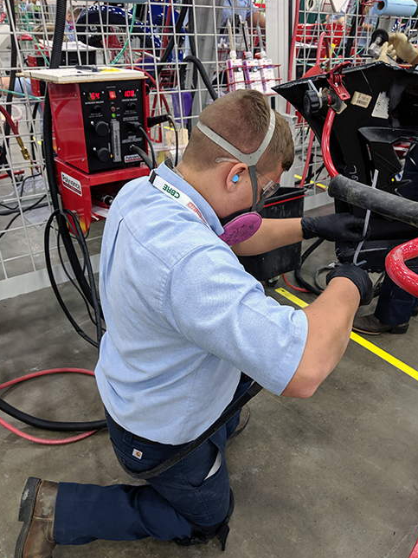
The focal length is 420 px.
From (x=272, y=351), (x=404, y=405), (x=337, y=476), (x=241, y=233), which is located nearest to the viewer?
(x=272, y=351)

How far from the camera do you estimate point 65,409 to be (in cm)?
199

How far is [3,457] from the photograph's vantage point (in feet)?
5.72

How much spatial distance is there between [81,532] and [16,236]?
117 inches

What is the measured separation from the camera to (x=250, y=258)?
2.68m

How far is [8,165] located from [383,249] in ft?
6.42

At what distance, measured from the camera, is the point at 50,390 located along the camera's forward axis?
6.90ft

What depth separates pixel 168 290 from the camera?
87 cm

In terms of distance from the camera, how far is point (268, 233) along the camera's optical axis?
5.41 feet

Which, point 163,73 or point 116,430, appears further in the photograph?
point 163,73

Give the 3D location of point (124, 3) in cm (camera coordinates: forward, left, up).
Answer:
(205, 42, 135)

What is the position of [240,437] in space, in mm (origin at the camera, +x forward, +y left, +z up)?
(1822, -137, -697)

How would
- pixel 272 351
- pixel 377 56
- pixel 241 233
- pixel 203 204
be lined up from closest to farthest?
pixel 272 351
pixel 203 204
pixel 241 233
pixel 377 56

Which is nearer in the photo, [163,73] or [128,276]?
[128,276]

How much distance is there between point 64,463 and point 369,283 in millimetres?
1406

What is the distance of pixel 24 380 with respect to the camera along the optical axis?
85.0 inches

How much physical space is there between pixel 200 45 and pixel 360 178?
1.43 meters

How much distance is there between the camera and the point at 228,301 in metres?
0.84

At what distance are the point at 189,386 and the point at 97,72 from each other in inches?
56.8

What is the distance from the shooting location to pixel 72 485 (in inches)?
53.1

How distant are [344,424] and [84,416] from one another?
47.2 inches

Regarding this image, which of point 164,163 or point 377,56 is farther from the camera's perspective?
point 377,56

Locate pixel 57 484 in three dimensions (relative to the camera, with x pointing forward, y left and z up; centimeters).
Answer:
(136, 50, -67)
